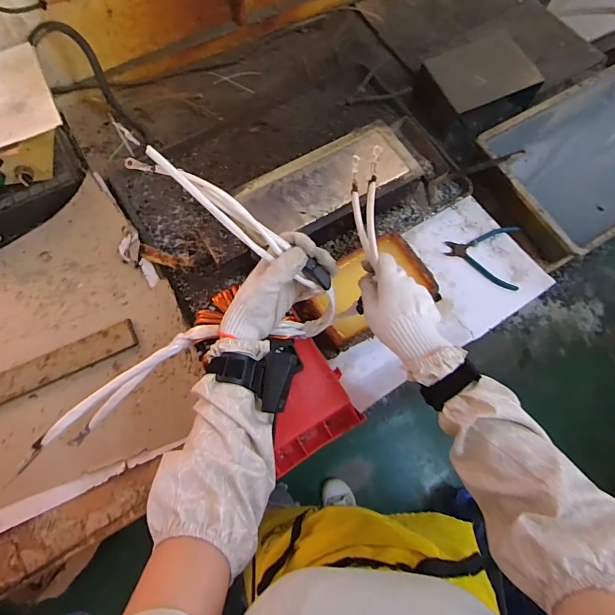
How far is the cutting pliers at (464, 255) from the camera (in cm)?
73.6
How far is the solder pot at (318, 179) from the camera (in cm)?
73.0
